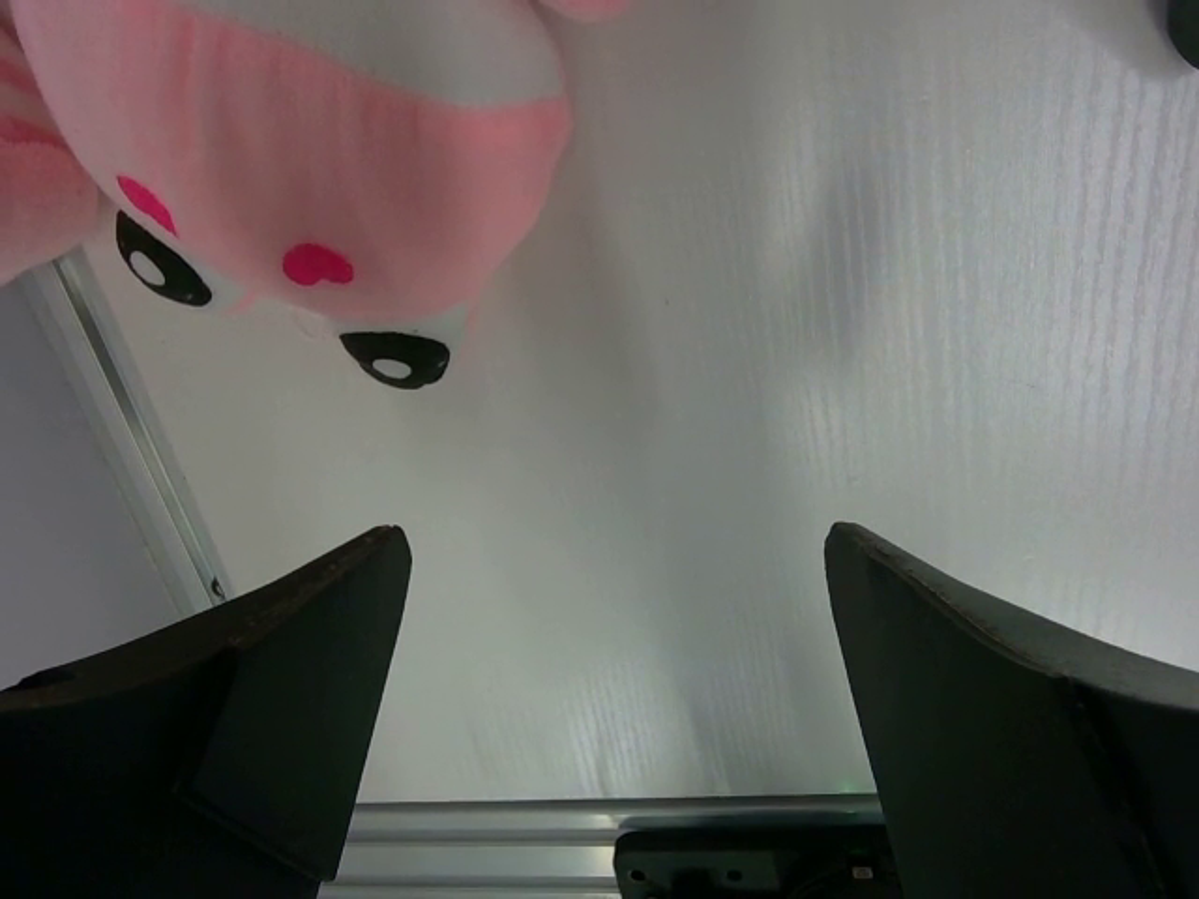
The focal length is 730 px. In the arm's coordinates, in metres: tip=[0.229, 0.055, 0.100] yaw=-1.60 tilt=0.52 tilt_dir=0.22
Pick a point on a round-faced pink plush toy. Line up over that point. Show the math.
Round-faced pink plush toy: at (300, 150)
Where the gripper would land: (655, 414)
Offset right in the picture ≈ -0.058 m
Offset up in the picture ≈ 0.076 m
Picture right, in the arm's axes = (cos(yaw), sin(yaw)) = (cos(-1.60), sin(-1.60)) = (-0.029, -1.000)
Picture up, in the arm's axes = (-sin(yaw), cos(yaw)) = (1.000, -0.029)
Move = offset right · picture right + offset up · picture up = -0.058 · (-0.029, -1.000) + 0.076 · (1.000, -0.029) = (0.078, 0.056) m
Target = tip + move = (0.229, 0.055) + (0.078, 0.056) = (0.307, 0.111) m
Distance to move = √(0.078² + 0.056²) = 0.096 m
Lined up before the move (within 0.02 m)? 0.096 ≥ 0.02, so no
